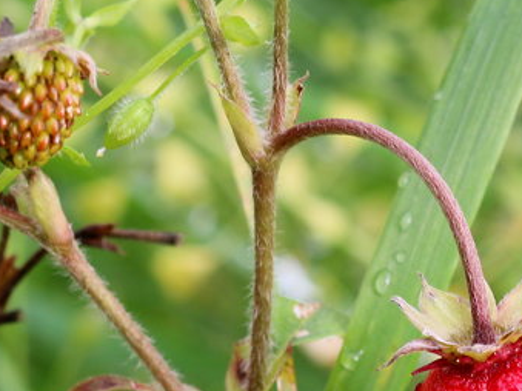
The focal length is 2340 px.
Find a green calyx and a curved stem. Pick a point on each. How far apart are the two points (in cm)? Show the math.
Green calyx: pixel (459, 327), depth: about 11.2 cm
Curved stem: pixel (435, 190), depth: about 10.8 cm
Difference across the image: about 0.6 cm
Depth difference = 11.2 - 10.8 = 0.4 cm
Total distance = sqrt(difference across the image^2 + depth difference^2) = sqrt(0.6^2 + 0.4^2) = 0.7 cm
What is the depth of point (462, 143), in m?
0.125
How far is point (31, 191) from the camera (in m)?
0.113
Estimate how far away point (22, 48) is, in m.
0.099
